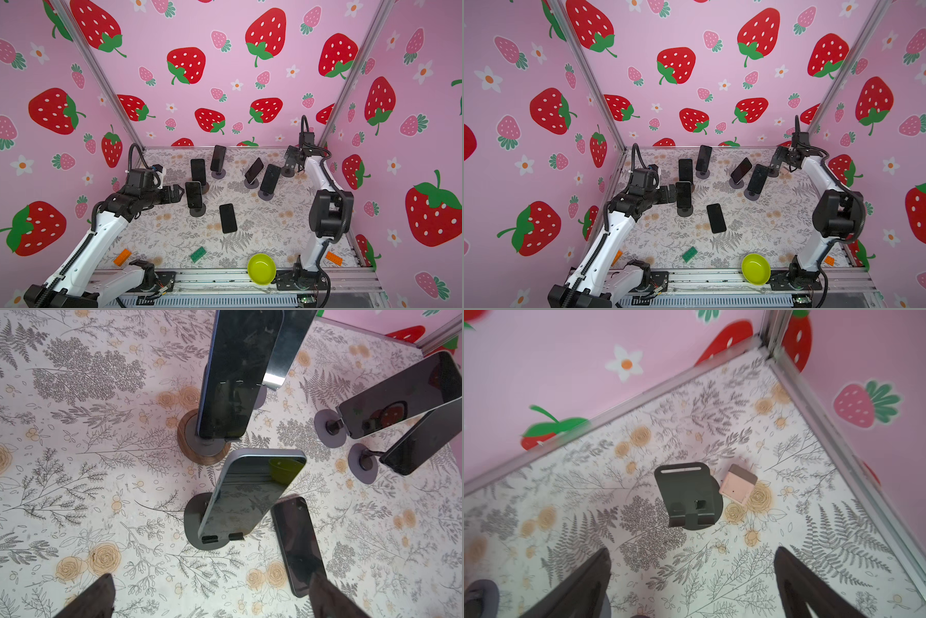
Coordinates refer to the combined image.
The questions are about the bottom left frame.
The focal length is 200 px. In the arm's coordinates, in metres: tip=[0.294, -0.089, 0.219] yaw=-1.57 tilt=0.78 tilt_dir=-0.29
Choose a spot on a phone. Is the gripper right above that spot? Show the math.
Phone: at (252, 496)
Where the gripper would land: (171, 548)
Gap right in the image: about 0.060 m
Gap up in the image: about 0.052 m
Image right, in the arm's axes = (cos(yaw), sin(yaw)) = (cos(-1.57), sin(-1.57)) = (0.001, -1.000)
Image up, in the arm's axes = (-sin(yaw), cos(yaw)) = (1.000, 0.001)
Move = gap right * image right + gap up * image up = 0.060 * (0.001, -1.000) + 0.052 * (1.000, 0.001) = (0.052, -0.060) m
Goal = tip + move = (0.294, -0.089) + (0.052, -0.060) = (0.346, -0.149) m
Distance to move = sqrt(0.052^2 + (-0.060)^2) = 0.079 m
Lined up (within 0.02 m)? 0.079 >= 0.02, so no
